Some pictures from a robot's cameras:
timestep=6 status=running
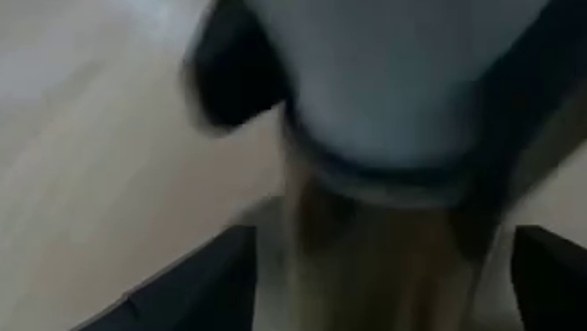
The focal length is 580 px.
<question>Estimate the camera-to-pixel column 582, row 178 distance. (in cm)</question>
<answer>19.8 cm.</answer>
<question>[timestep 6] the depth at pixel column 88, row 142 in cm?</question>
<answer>22.5 cm.</answer>
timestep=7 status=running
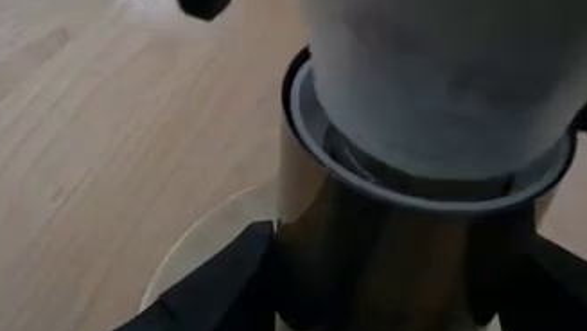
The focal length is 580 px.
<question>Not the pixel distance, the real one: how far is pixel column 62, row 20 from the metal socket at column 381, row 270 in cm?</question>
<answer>21.4 cm.</answer>
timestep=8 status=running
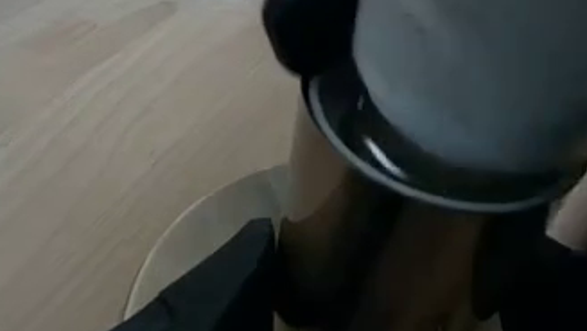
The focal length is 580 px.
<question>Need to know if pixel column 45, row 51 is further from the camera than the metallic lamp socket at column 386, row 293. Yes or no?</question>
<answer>Yes.</answer>
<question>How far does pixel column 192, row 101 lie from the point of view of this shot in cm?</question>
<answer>20.9 cm.</answer>
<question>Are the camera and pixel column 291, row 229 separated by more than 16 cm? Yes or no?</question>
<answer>No.</answer>
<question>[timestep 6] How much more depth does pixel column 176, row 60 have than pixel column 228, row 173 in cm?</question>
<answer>5.4 cm.</answer>
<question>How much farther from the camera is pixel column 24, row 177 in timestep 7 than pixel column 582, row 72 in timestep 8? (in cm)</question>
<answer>13.0 cm.</answer>
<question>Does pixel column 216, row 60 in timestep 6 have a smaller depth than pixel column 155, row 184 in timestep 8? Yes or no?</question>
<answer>Yes.</answer>
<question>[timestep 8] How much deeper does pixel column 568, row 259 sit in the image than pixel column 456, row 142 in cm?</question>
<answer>2.0 cm.</answer>
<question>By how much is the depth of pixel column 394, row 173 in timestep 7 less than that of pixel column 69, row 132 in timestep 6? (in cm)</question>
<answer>15.9 cm.</answer>
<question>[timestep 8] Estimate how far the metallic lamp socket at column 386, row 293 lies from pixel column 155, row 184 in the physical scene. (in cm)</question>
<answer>11.2 cm.</answer>
